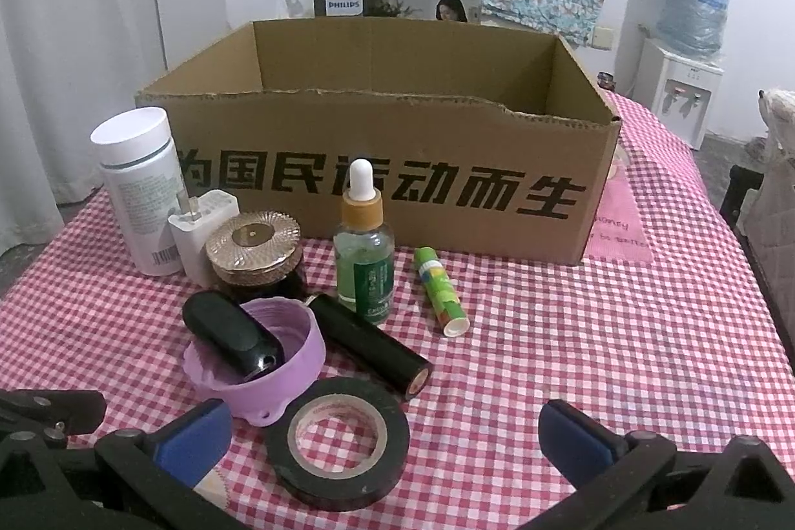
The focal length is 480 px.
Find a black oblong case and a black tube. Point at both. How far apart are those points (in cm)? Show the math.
Black oblong case: pixel (232, 336), depth ≈ 22.5 cm
Black tube: pixel (371, 346), depth ≈ 23.0 cm
Gap in the image plane ≈ 6.8 cm
Depth gap = 23.0 − 22.5 = 0.5 cm
Distance = √(gap in the image plane² + depth gap²) = √(6.8² + 0.5²) = 6.8 cm
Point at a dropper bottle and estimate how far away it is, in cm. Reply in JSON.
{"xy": [365, 259], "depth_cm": 23.4}
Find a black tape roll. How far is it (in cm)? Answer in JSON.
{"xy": [339, 443], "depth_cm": 21.1}
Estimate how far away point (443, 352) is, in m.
0.249
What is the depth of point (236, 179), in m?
0.295
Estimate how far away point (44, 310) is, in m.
0.268
